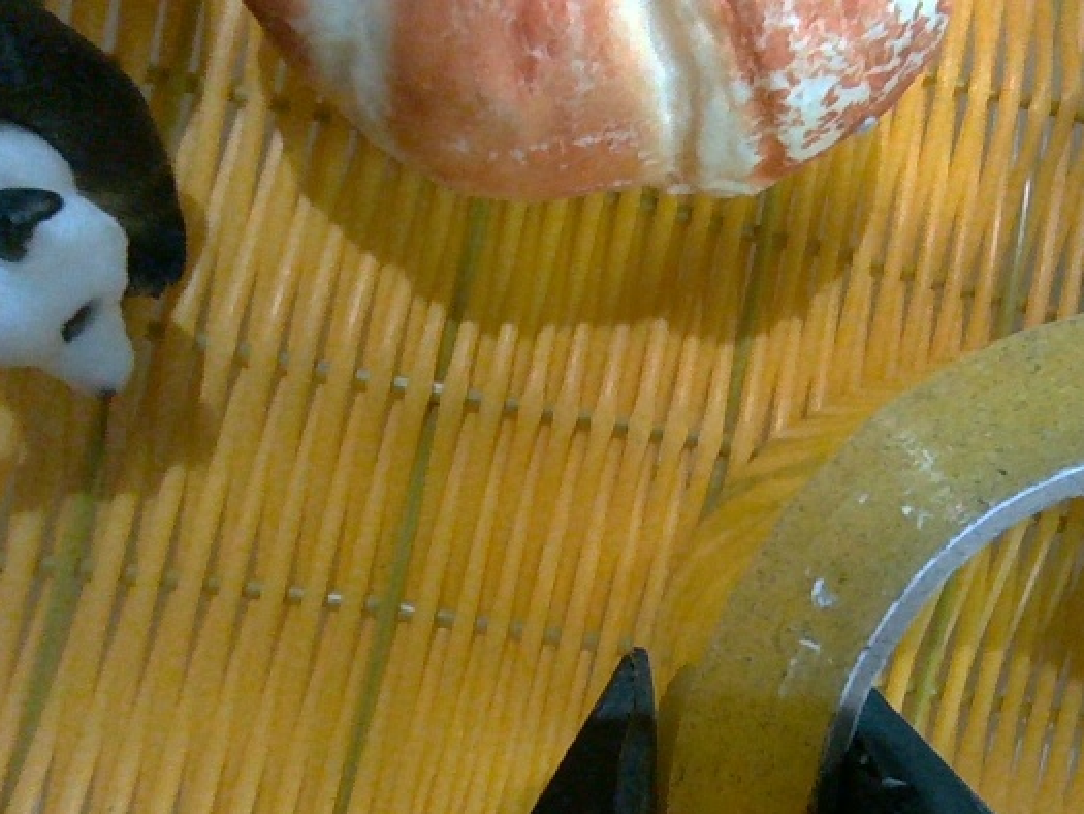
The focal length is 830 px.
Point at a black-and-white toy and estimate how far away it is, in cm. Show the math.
Pixel: (56, 230)
Edge pixels: (90, 44), (90, 393)
Span in the image = 393 − 44 = 349 px
Real span ≈ 4.0 cm
Distance = focal length × real span ÷ span in the image = 830 × 4.0 ÷ 349 = 9.5 cm
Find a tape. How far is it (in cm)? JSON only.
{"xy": [903, 465], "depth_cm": 8.0}
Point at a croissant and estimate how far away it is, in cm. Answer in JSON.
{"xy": [616, 71], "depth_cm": 8.9}
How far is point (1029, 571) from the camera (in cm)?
14.2
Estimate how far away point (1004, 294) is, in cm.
14.1
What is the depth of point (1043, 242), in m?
0.142
